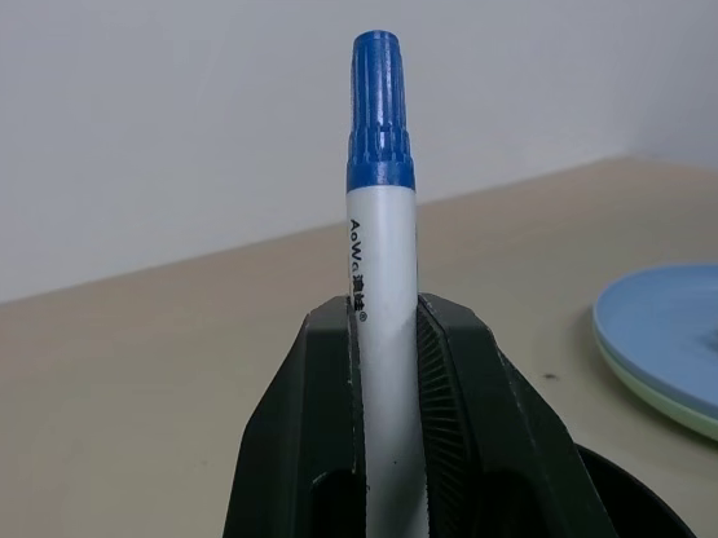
> What's the length of the vector from the point at (590,432) to the mint green plate located at (688,415)? Roughly is fine.
5 cm.
> How long would a straight line from the blue-capped marker located at (380,190) to the point at (364,299) be? Roughly is fine.
2 cm.
> Compute the depth of the point at (659,388) in camera coordinates. Roughly is fine.
28 cm.
> Which object has the greater depth, the mint green plate located at (688,415) or the blue-capped marker located at (380,190)?
The mint green plate.
> Quick one: depth of the point at (670,408)? Roughly is fine.
28 cm.
> Which is nearer in depth, the point at (590,432) or the point at (377,89)?
The point at (377,89).
> From this vantage point, how far off is the point at (374,170)? Roughly is fine.
10 cm.
